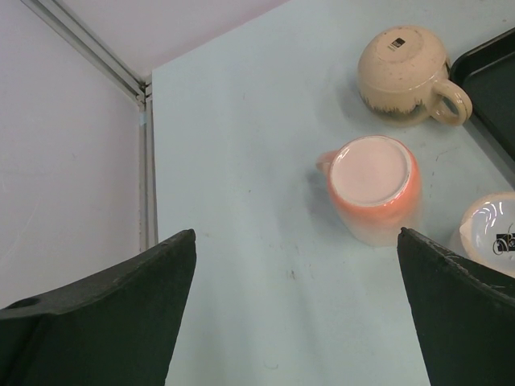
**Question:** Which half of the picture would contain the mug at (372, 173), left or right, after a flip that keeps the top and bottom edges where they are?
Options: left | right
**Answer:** left

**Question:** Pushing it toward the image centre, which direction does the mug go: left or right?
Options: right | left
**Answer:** left

